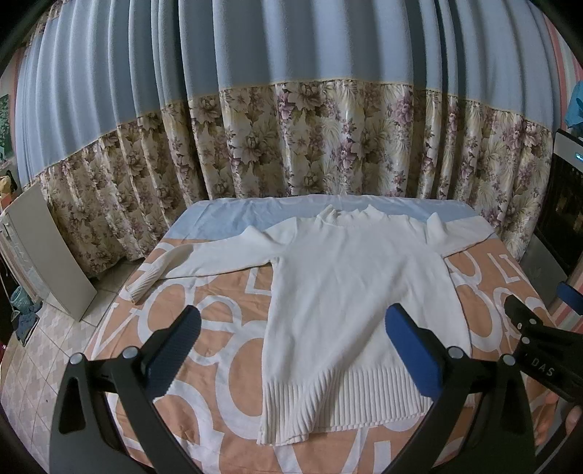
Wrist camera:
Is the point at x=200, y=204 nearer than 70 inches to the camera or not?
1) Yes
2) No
1
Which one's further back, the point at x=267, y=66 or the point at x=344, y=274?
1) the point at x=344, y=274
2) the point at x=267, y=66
2
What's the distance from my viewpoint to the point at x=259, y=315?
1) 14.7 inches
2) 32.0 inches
1
